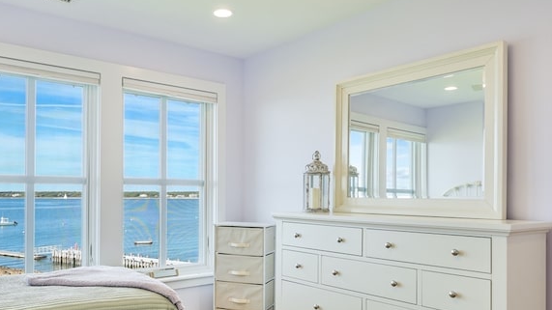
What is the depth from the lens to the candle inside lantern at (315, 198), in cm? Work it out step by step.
Opposite edges: (315, 187), (315, 210)
Actual size across the view ≈ 16.4 cm
Size in pixels = 210 − 187 = 23 px
Focal length ≈ 440 px
Distance = focal length × actual size ÷ size in pixels = 440 × 16.4 ÷ 23 = 313.7 cm
